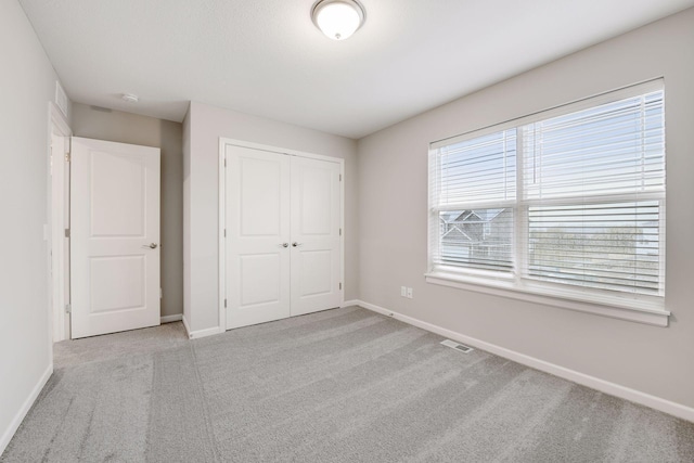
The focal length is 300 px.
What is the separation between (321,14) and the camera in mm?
1790

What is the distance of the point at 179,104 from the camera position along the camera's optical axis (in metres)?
3.22

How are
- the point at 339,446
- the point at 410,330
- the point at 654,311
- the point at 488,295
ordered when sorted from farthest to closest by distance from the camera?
the point at 410,330 → the point at 488,295 → the point at 654,311 → the point at 339,446

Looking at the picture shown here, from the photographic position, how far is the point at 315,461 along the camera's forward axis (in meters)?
1.50

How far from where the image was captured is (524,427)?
5.77 ft

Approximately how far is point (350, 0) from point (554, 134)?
6.24 feet

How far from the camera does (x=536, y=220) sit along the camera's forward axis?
2555 mm

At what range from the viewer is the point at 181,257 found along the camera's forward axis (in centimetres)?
377

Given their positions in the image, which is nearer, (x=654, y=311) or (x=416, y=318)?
(x=654, y=311)

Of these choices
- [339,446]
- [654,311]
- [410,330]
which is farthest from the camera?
[410,330]

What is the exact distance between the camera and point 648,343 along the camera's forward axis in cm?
195

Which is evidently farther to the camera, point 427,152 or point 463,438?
point 427,152

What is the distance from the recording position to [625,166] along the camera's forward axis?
2.08 metres

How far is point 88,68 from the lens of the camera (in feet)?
8.15

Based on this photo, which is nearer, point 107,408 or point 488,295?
point 107,408

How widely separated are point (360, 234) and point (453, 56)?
265cm

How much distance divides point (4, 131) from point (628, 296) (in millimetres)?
4005

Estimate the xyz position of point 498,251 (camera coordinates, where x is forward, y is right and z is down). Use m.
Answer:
(2.84, 1.44, 0.19)

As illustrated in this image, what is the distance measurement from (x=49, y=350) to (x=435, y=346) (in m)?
3.24

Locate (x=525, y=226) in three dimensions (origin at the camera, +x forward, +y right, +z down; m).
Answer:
(2.63, 1.58, -0.05)

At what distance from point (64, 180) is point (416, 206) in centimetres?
380

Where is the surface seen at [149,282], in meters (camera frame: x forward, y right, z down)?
(3.48, -2.31, 0.60)

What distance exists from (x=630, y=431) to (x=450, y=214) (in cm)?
212
